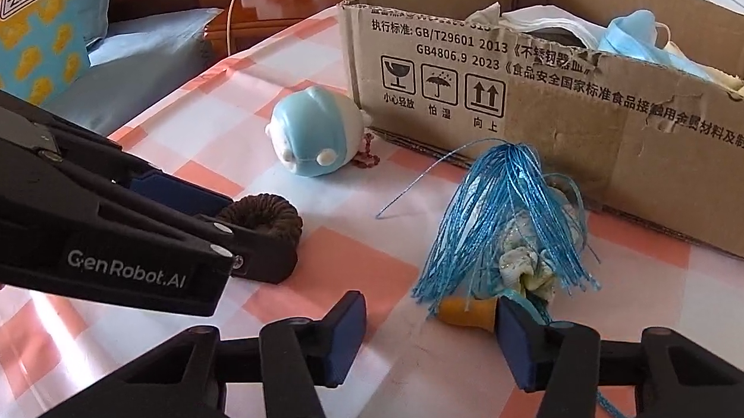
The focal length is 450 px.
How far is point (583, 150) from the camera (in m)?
0.19
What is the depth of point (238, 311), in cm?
16.7
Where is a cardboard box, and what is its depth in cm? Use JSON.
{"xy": [666, 148], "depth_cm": 17.1}
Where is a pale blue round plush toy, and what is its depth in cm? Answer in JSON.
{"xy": [316, 129], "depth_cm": 20.7}
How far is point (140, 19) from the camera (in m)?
0.73
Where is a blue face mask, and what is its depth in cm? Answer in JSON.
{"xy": [630, 38], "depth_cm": 21.1}
